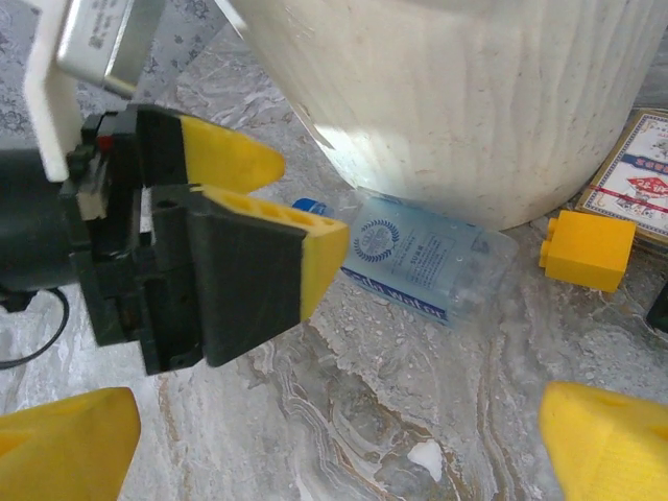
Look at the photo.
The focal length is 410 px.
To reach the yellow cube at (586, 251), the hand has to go right.
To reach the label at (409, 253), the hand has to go right.
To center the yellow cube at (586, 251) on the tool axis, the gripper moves 14.0 centimeters to the right and 2.5 centimeters down.
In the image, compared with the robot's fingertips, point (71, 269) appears higher.
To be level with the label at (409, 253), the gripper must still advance 14.5 centimeters.
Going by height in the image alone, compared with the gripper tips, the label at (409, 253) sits higher.
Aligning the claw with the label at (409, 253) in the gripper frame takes 4.3 centimeters to the right and 3.0 centimeters down.
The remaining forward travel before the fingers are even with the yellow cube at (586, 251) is 13.5 centimeters.
